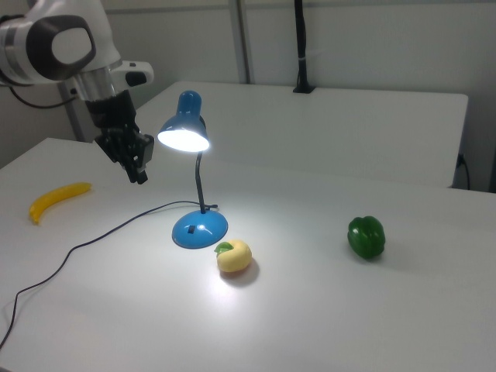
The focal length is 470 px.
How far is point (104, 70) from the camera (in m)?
0.749
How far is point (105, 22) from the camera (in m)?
0.739
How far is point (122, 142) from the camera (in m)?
0.825
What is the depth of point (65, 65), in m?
0.666
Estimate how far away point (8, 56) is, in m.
0.658
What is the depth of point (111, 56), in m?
0.755
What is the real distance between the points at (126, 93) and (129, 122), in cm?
5.0
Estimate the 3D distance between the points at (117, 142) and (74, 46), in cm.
21.1
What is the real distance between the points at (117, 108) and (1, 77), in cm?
17.6
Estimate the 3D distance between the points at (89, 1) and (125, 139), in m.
0.232
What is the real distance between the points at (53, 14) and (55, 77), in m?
0.089
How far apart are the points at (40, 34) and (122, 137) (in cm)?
22.9
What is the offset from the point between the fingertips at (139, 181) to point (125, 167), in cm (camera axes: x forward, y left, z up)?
-1.9, 2.3, 2.6
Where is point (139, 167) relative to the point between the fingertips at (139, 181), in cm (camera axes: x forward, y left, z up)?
-3.4, -0.8, 2.7
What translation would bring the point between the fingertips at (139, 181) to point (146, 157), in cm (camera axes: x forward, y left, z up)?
-4.2, -2.2, 4.3
